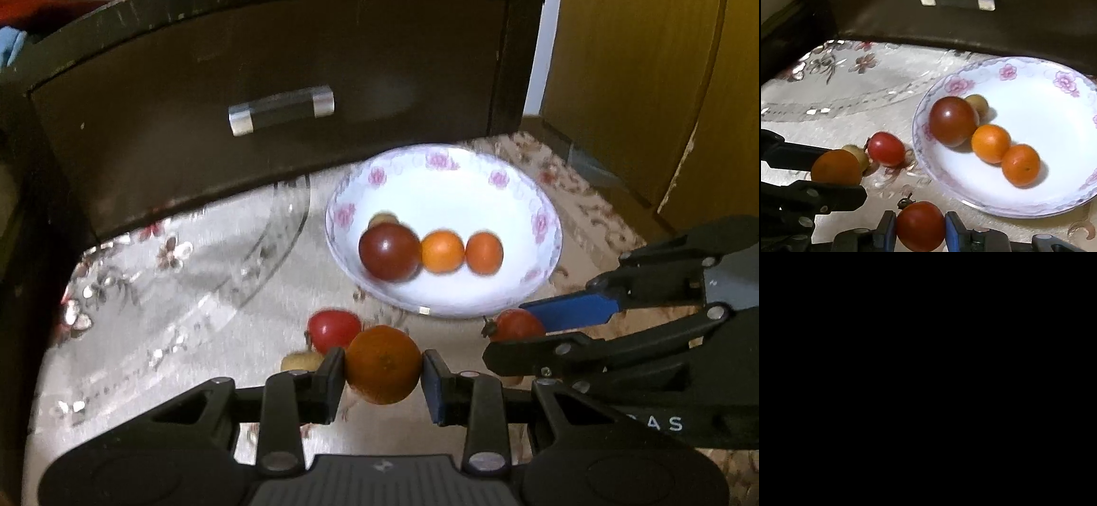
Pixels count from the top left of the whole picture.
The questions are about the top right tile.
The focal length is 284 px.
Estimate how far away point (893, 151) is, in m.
0.248
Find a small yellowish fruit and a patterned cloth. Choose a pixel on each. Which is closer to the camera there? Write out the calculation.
Small yellowish fruit: pixel (978, 104), depth ≈ 25.1 cm
Patterned cloth: pixel (845, 87), depth ≈ 35.5 cm
Depths: 25.1 < 35.5
Answer: small yellowish fruit
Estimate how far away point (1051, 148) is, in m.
0.230
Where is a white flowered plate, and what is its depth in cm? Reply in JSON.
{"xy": [1067, 186], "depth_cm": 19.6}
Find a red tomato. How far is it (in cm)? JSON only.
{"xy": [921, 226], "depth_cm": 13.2}
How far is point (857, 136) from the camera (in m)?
0.295
